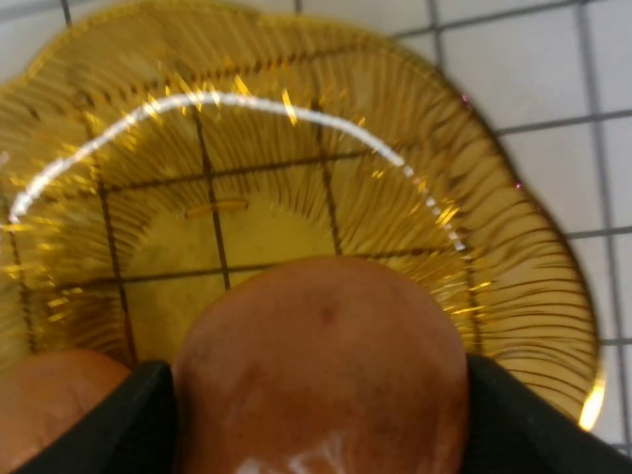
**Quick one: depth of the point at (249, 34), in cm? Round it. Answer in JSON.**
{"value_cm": 22}

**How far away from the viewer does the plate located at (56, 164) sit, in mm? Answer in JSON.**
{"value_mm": 246}

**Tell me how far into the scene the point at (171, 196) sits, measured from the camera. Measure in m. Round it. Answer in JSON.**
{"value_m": 0.24}

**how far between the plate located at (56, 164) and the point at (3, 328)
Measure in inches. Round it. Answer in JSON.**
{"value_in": 3}

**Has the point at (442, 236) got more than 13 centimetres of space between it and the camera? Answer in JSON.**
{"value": true}

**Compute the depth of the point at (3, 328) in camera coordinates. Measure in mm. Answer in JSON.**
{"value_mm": 257}

